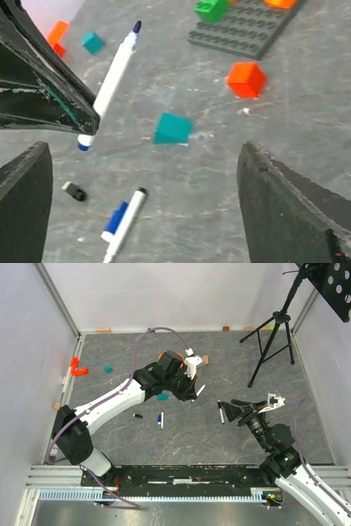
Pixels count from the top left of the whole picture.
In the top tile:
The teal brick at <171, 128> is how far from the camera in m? 0.483 metres
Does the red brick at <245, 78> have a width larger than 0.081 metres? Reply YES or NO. NO
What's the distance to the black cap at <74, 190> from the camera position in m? 0.532 metres
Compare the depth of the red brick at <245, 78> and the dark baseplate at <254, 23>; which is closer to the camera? the red brick
